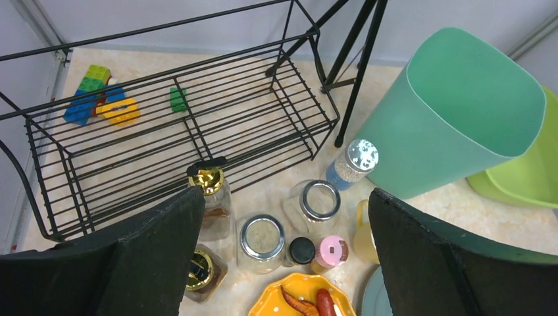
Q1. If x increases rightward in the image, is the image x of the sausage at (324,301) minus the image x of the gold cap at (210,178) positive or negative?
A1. positive

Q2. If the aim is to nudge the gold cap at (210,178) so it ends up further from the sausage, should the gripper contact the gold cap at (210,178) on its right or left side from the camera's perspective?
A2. right

